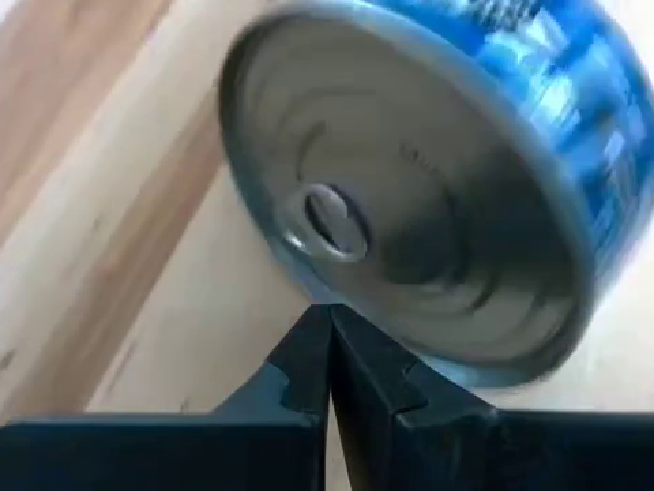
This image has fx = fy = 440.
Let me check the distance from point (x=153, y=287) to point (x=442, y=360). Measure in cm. Around 8.2 cm.
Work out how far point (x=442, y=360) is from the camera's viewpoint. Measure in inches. Maybe 4.4 in.
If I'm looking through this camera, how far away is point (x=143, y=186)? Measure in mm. Roughly 132 mm from the viewpoint.
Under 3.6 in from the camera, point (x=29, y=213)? no
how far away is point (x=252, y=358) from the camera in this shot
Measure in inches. Its depth is about 4.9 in.
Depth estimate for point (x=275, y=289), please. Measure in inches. Approximately 5.2 in.
